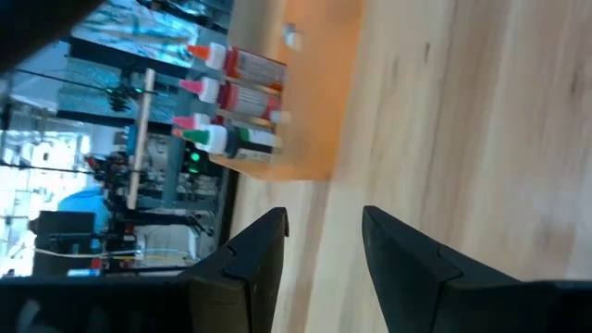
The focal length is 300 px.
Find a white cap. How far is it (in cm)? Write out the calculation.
Position in the image: (215, 63)
Edge pixels: (213, 69), (219, 44)
Apparent size = sqrt((219 - 213)^2 + (69 - 44)^2) = 26 px
Real size ≈ 2.8 cm
Depth = focal length * real size / apparent size = 300 * 2.8 / 26 = 32.3 cm
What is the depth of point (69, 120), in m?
2.993
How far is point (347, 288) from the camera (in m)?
0.243
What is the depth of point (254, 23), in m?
0.412
